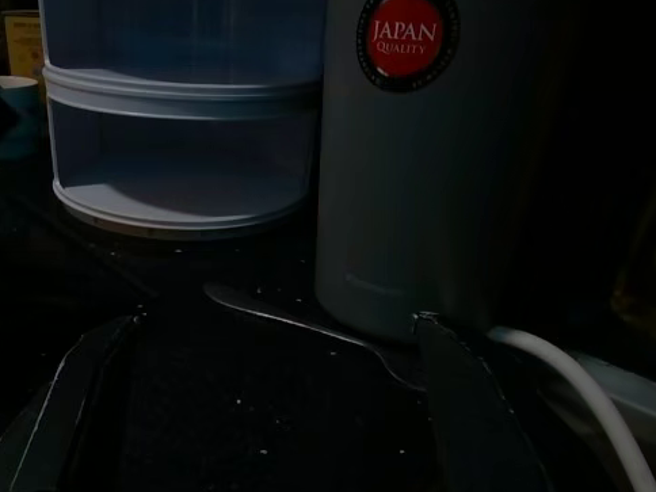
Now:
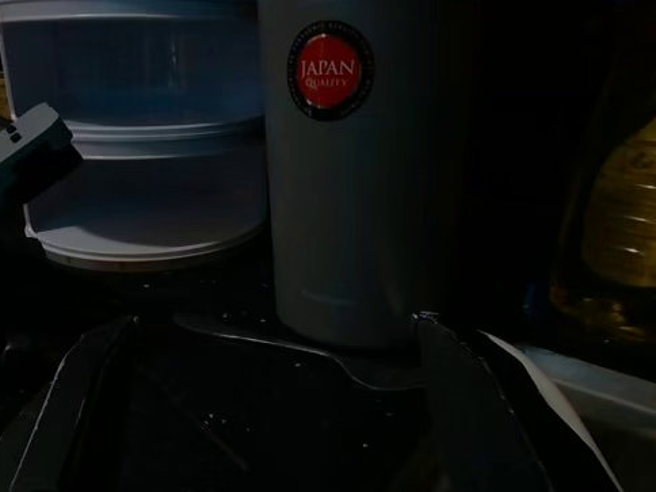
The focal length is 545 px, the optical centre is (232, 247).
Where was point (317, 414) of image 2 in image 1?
[352, 410]
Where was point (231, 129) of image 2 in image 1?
[281, 91]
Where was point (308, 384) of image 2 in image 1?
[343, 376]
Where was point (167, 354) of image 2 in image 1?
[195, 328]
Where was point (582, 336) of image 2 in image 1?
[645, 350]
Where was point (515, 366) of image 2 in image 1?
on the gripper
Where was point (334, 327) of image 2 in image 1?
[376, 317]
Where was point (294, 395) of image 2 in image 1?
[328, 386]
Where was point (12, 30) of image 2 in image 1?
out of view
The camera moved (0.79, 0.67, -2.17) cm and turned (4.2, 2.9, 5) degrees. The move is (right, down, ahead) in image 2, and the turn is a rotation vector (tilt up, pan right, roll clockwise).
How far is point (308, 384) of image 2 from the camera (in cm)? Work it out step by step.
Match in image 1: (343, 376)
Lens distortion: small
Without the rotation = (343, 376) rotated by (-4.2, -2.9, -5) degrees = (329, 408)
Shift in y = 408 − 384 = 24 px
Pixels from centre = 408 − 247 = 161 px
Depth = (focal length × move down − pixels from centre × move ahead) ÷ shift = (545 × 0.67 − 161 × (-2.17)) ÷ 24 = (365.15 − (-349.37)) ÷ 24 = 714.52 ÷ 24 = 29.8 cm
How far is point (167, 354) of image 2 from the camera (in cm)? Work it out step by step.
Match in image 1: (195, 328)
Lens distortion: small
Without the rotation = (195, 328) rotated by (-4.2, -2.9, -5) degrees = (176, 374)
Shift in y = 374 − 354 = 20 px
Pixels from centre = 374 − 247 = 127 px
Depth = (focal length × move down − pixels from centre × move ahead) ÷ shift = (545 × 0.67 − 127 × (-2.17)) ÷ 20 = (365.15 − (-275.59)) ÷ 20 = 640.74 ÷ 20 = 32.0 cm
